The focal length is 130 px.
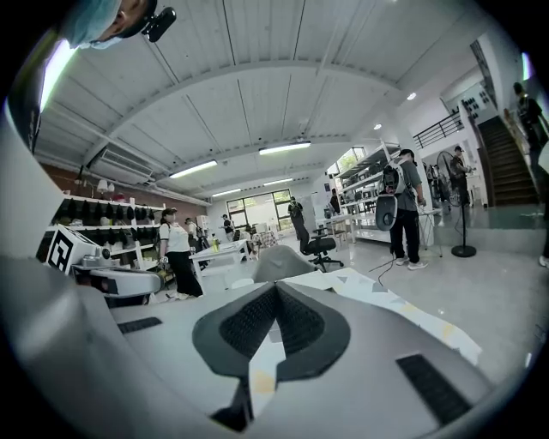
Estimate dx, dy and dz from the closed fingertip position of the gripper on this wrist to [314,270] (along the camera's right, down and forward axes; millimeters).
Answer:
(273, 309, 735)

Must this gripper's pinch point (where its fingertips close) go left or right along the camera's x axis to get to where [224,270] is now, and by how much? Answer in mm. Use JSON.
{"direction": "left", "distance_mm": 602}

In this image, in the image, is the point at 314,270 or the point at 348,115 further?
the point at 348,115

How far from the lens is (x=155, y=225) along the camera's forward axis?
7.901ft

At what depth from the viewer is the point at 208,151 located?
2.730 m

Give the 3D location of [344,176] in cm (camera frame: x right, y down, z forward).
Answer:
(191.8, -118.2, 329.7)

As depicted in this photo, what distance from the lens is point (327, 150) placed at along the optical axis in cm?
384.6

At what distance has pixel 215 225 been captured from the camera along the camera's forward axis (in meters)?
4.822

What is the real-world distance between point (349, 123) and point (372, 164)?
1195 millimetres

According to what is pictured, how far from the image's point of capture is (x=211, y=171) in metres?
3.771

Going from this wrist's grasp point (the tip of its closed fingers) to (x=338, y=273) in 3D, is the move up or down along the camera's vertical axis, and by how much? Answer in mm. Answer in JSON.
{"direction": "down", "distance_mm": 240}

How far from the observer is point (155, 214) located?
259.2 cm

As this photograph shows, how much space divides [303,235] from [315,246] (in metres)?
0.294

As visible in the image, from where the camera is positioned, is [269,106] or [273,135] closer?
[269,106]

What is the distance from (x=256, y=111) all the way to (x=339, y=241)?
12.097 ft

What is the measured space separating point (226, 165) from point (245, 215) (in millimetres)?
1955

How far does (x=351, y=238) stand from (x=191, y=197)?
5.838m

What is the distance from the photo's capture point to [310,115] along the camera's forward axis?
222.0 cm

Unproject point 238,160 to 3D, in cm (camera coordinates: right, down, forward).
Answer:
(-111.4, -169.2, 354.3)

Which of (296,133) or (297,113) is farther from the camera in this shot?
(296,133)

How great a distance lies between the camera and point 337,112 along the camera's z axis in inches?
85.12

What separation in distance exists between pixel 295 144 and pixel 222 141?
5.367ft

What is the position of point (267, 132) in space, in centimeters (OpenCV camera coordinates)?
(-19.6, -191.6, 257.8)

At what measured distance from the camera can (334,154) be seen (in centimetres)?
408.8

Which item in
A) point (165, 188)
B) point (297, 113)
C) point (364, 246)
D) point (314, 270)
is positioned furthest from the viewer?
point (165, 188)

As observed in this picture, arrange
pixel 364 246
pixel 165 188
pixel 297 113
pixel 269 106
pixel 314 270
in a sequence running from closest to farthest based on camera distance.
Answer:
pixel 314 270 → pixel 269 106 → pixel 297 113 → pixel 364 246 → pixel 165 188

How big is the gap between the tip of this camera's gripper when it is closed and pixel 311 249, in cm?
201.0
